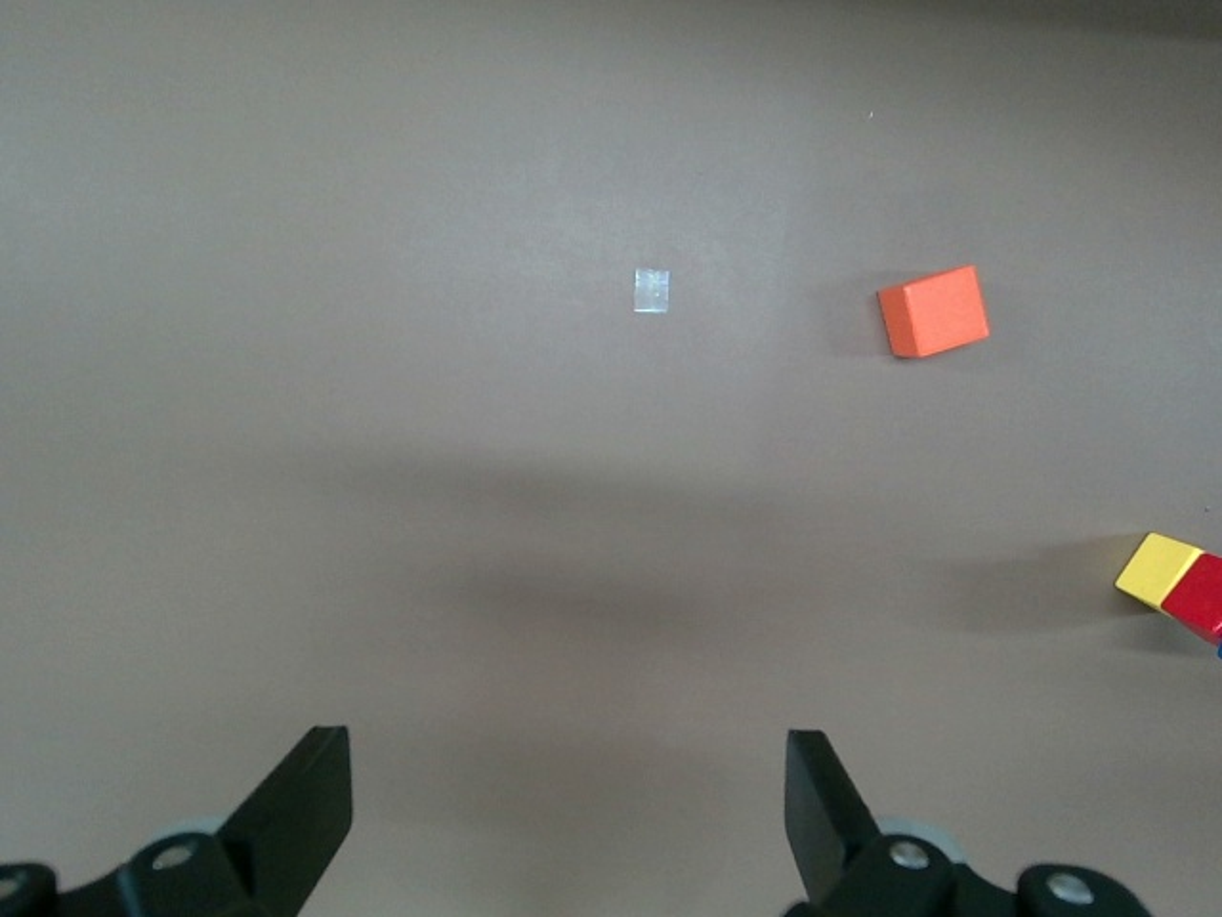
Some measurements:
Q1. With zero at the image's left edge, would a horizontal ruler reading at the yellow block at (1165, 558) exceed one at the orange cube at (930, 314)?
A1. yes

Q2. If the orange cube at (930, 314) were pushed straight toward the yellow block at (1165, 558), which way would it move from the camera's view, left or right?
A2. right

